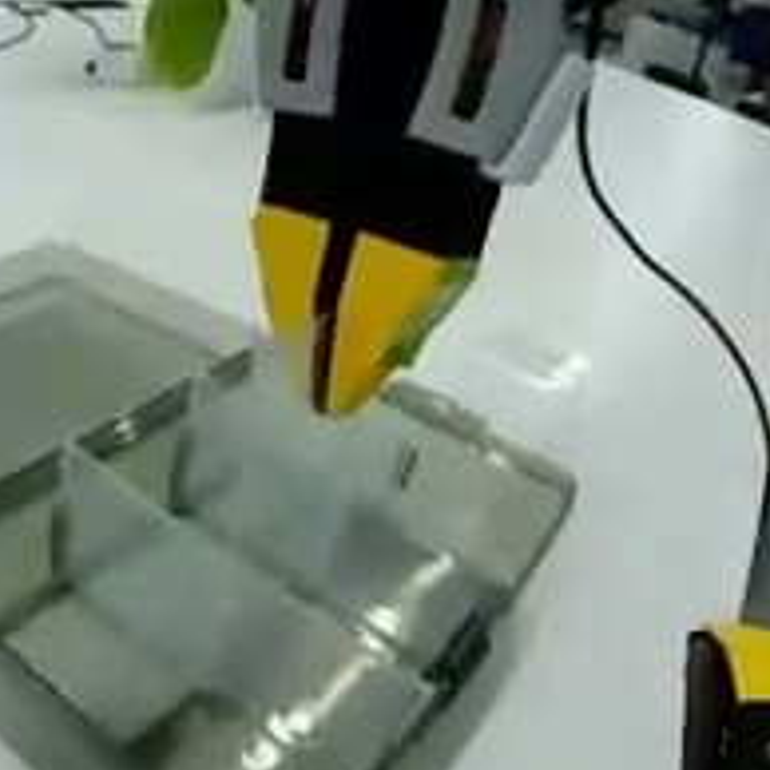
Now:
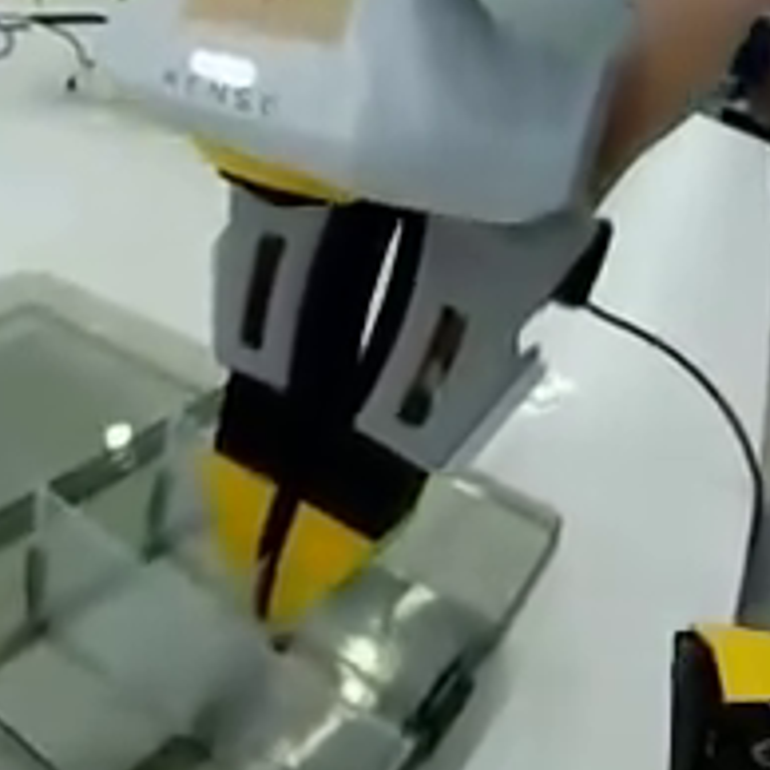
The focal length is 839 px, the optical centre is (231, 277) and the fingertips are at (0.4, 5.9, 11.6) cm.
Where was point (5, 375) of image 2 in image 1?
[30, 342]
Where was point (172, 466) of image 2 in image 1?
[194, 427]
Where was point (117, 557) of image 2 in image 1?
[143, 512]
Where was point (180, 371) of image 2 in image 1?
[203, 338]
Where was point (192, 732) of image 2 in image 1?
[214, 687]
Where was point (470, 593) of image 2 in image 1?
[487, 556]
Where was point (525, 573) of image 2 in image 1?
[541, 535]
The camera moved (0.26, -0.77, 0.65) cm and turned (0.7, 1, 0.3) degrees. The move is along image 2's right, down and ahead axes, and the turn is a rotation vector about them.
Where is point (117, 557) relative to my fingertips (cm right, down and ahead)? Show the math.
Same point in image 1: (143, 512)
Lens distortion: too large to triangulate
Depth by eye ≈ 18.9 cm
Right of the camera ≈ -2.7 cm
Down from the camera ≈ 6.6 cm
From the fingertips = (right, down, depth) − fingertips = (-2.7, 6.6, 18.9) − (0.4, 5.9, 11.6) = (-3.1, 0.7, 7.3) cm
If I closed now, would that point be between the fingertips? no
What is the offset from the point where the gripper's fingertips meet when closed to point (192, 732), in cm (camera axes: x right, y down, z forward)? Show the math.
Same point in image 1: (214, 687)
Lens distortion: too large to triangulate
Depth by eye ≈ 19.7 cm
Right of the camera ≈ -1.0 cm
Down from the camera ≈ 12.0 cm
From the fingertips = (right, down, depth) − fingertips = (-1.0, 12.0, 19.7) − (0.4, 5.9, 11.6) = (-1.4, 6.1, 8.1) cm
If I closed now, would that point be between the fingertips? no
